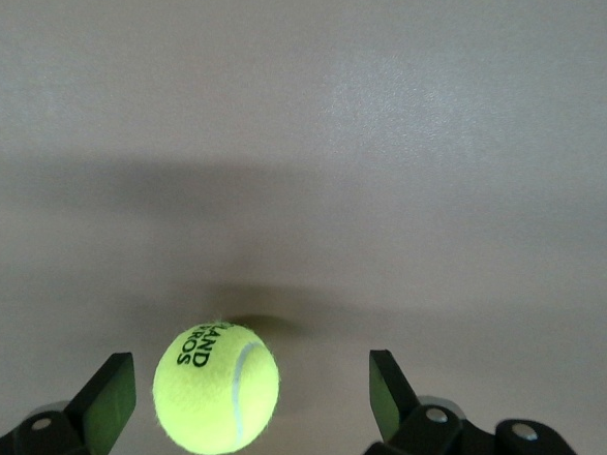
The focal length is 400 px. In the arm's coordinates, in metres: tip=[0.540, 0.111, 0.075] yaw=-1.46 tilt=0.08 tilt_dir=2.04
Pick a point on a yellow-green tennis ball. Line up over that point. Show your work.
Yellow-green tennis ball: at (215, 390)
Going straight down, the gripper lands at: (269, 292)
Offset right in the picture ≈ -0.021 m
Offset up in the picture ≈ -0.028 m
Picture right, in the arm's axes = (cos(yaw), sin(yaw)) = (cos(-1.46), sin(-1.46)) = (0.111, -0.994)
Picture up, in the arm's axes = (-sin(yaw), cos(yaw)) = (0.994, 0.111)
Move = offset right * picture right + offset up * picture up = -0.021 * (0.111, -0.994) + (-0.028) * (0.994, 0.111) = (-0.030, 0.018) m
Goal = tip + move = (0.540, 0.111) + (-0.030, 0.018) = (0.510, 0.129) m
Distance to move = sqrt((-0.030)^2 + 0.018^2) = 0.035 m
Lined up before moving (within 0.02 m)? 0.035 >= 0.02, so no
